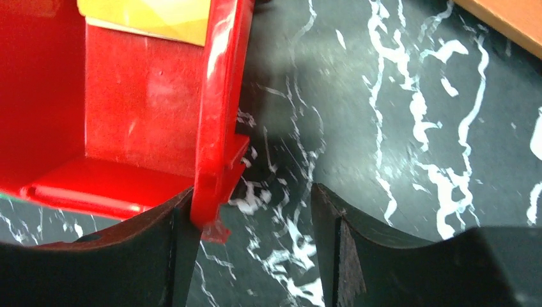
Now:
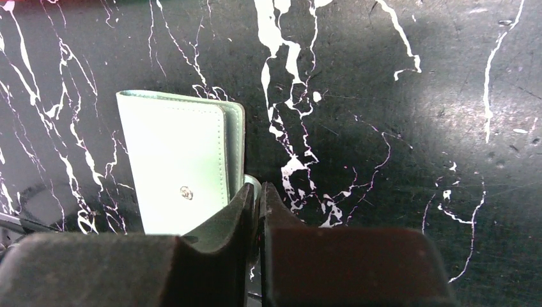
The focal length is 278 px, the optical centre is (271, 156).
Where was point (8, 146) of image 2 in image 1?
out of view
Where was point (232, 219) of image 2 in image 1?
on the gripper
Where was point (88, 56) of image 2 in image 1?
out of view
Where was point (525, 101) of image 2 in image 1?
out of view
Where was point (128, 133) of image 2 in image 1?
out of view
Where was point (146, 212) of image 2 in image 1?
out of view
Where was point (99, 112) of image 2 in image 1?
out of view
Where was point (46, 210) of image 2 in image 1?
out of view
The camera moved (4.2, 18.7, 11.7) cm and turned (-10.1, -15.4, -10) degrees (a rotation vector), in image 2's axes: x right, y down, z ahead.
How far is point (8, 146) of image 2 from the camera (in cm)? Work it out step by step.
Match in image 1: out of view, so can't triangulate
Depth ≈ 26.1 cm
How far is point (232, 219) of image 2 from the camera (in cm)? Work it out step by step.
Match in image 1: it moves with the camera, so can't triangulate
Depth ≈ 9.2 cm
